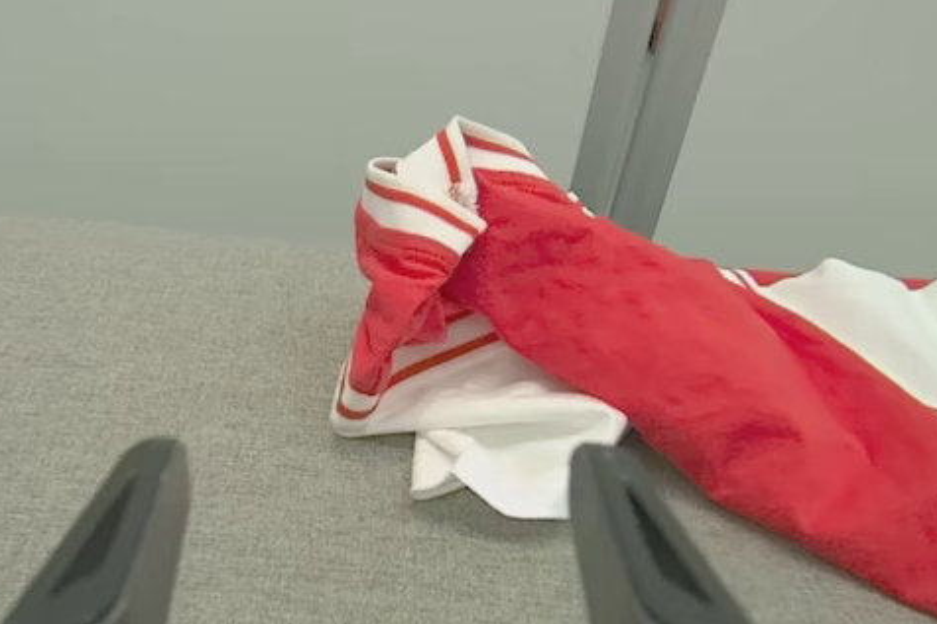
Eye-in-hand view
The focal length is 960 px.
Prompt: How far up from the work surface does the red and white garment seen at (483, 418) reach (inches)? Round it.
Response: 3

